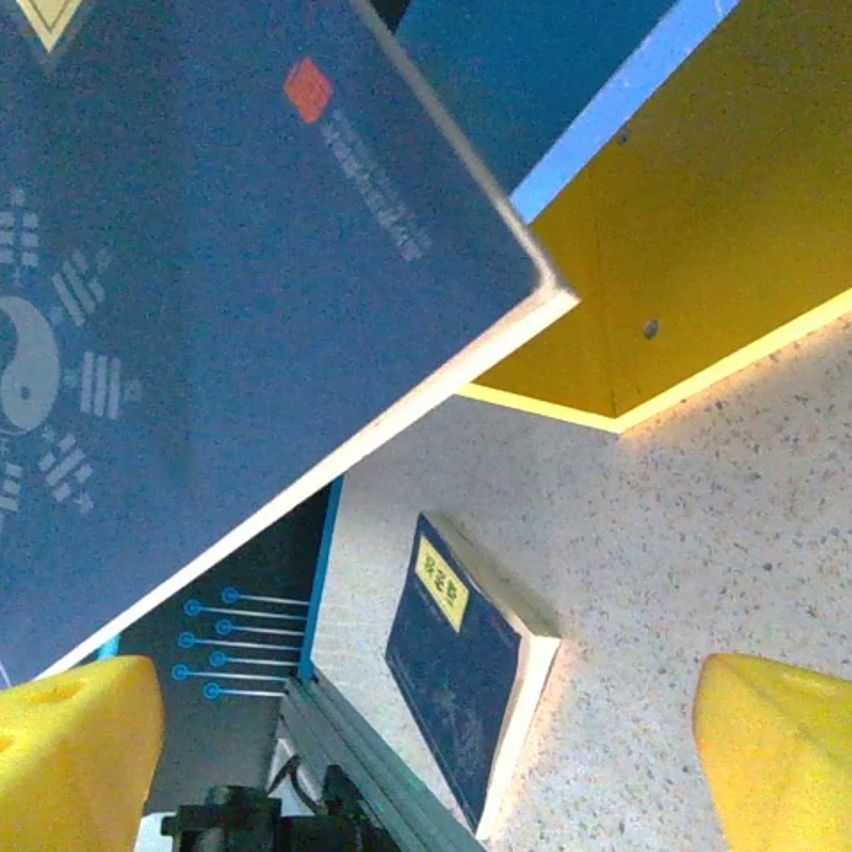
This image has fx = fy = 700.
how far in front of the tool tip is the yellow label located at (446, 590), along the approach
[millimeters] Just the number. 309
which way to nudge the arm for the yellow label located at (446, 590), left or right right
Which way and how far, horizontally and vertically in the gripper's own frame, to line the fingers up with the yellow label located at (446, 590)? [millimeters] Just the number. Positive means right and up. [18, -233]
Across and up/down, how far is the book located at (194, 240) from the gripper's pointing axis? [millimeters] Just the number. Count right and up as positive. [-33, 53]
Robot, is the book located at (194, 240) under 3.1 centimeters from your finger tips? Nope
